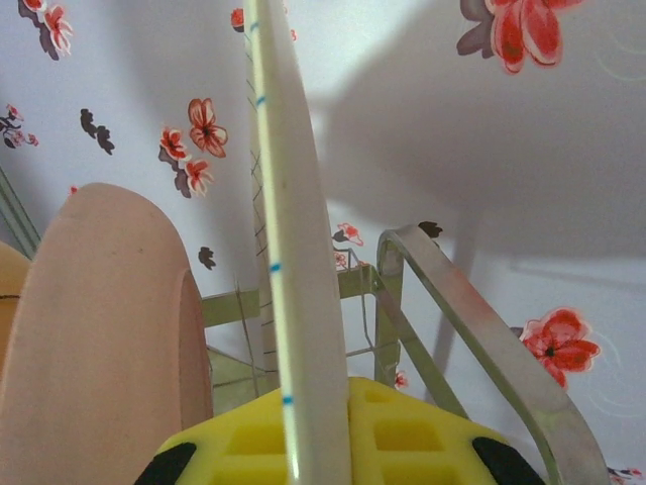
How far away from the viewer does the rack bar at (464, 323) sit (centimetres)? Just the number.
19.2
